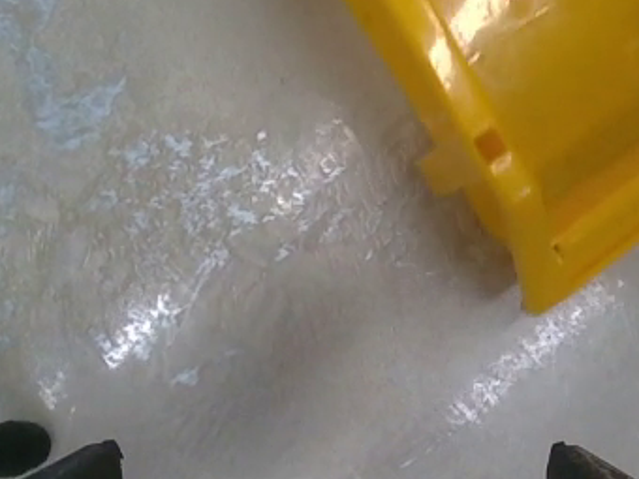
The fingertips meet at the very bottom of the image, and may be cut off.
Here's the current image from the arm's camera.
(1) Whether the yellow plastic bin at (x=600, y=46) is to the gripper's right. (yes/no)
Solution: yes
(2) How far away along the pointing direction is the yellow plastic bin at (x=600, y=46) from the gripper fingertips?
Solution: 165 millimetres along the approach axis.
